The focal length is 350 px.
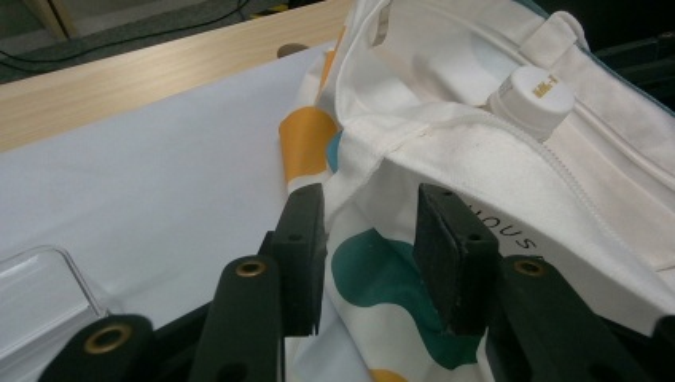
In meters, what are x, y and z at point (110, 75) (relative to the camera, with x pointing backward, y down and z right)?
(-0.343, -0.116, -0.227)

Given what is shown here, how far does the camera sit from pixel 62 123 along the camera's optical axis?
301 millimetres

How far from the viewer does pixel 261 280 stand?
2.56 inches

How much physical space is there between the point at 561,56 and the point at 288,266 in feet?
0.804

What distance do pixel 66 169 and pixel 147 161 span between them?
5.6cm

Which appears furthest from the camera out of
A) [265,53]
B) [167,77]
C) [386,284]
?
[265,53]

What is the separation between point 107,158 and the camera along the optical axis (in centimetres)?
27.1

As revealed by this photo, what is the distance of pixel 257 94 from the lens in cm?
34.0

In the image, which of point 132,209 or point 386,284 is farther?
point 132,209

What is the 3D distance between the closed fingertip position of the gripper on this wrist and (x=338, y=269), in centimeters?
12.4

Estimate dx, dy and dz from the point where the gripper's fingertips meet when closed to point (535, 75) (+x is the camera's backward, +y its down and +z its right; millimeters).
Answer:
(-35, -58, 76)

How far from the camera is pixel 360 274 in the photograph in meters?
0.224

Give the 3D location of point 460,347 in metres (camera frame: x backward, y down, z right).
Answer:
(-0.205, 0.093, 0.073)

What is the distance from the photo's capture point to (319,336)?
0.759ft

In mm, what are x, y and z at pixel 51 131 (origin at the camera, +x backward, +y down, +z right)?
(-294, -51, -246)

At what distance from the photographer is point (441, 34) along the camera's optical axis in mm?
235

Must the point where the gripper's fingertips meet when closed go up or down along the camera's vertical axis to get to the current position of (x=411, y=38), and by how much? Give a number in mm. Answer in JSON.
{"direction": "up", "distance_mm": 111}

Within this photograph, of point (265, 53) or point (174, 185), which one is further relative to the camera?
point (265, 53)

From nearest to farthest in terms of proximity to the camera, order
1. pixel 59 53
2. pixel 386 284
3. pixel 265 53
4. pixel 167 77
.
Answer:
1. pixel 386 284
2. pixel 167 77
3. pixel 265 53
4. pixel 59 53

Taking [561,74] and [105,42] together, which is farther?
[105,42]

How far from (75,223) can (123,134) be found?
0.084 metres

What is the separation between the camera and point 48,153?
0.864 ft

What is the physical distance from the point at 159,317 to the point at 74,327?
0.047m

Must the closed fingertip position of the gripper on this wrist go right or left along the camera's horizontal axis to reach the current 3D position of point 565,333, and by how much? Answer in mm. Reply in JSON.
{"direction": "right", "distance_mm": 26}

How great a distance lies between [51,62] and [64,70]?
3.731 feet

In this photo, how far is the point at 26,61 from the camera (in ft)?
3.750

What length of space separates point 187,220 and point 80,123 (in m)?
0.151
